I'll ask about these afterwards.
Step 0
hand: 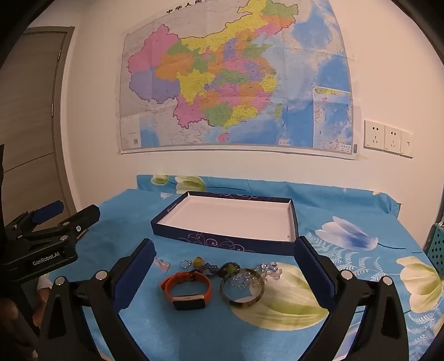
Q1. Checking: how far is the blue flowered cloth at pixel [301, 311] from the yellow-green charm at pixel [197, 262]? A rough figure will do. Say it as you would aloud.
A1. Seven inches.

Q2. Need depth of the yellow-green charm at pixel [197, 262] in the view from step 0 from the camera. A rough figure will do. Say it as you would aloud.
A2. Ten inches.

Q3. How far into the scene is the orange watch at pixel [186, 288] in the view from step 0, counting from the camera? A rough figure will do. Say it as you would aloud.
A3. Nine inches.

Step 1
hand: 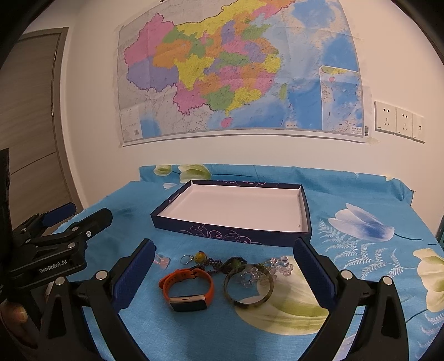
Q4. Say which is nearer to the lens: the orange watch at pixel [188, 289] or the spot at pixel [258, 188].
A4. The orange watch at pixel [188, 289].

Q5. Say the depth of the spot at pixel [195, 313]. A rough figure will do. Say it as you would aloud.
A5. Six inches.

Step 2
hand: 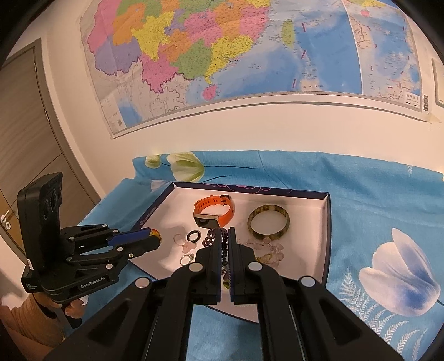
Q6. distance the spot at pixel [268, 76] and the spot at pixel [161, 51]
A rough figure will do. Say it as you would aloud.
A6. Nine inches.

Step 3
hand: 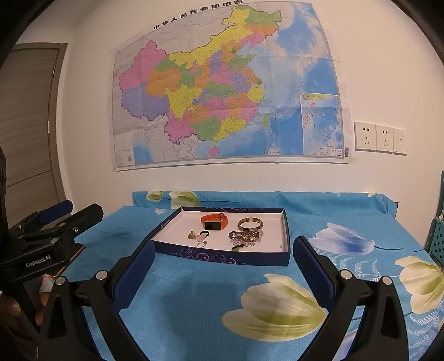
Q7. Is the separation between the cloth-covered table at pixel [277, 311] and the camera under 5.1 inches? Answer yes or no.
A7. No.

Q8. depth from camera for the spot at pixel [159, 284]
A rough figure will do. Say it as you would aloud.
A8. Ten inches.

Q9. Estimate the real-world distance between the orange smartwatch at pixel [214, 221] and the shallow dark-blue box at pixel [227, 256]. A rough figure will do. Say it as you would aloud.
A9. Five inches.

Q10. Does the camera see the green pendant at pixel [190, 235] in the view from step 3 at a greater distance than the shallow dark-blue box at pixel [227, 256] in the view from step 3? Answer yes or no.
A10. Yes.

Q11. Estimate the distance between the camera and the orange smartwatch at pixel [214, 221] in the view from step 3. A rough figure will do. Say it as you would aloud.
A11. Sixteen inches.

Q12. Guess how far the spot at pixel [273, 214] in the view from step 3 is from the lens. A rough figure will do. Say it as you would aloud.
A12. Seventeen inches.

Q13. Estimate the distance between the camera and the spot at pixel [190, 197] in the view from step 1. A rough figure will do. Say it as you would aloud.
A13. Seventeen inches.

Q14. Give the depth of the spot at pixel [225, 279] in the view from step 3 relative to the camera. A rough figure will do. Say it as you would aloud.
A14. Ten inches.

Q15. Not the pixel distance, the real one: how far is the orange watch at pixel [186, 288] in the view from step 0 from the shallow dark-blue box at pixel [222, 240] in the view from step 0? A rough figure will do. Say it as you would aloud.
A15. Four inches.

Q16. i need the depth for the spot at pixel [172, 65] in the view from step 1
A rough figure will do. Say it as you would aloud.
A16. Seventeen inches.

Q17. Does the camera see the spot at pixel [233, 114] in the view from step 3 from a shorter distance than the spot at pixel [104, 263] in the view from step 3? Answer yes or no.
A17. No.

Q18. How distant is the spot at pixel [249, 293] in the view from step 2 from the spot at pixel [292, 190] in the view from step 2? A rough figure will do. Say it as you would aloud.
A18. Eight inches.

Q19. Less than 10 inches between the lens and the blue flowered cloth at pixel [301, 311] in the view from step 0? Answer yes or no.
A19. Yes.

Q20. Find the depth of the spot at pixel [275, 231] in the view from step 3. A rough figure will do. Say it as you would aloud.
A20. Fifteen inches.

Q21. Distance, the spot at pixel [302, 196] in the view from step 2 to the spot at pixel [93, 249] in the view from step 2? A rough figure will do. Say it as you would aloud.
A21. Twelve inches.

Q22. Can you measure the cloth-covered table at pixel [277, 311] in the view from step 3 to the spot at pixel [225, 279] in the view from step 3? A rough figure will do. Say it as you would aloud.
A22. Four inches.

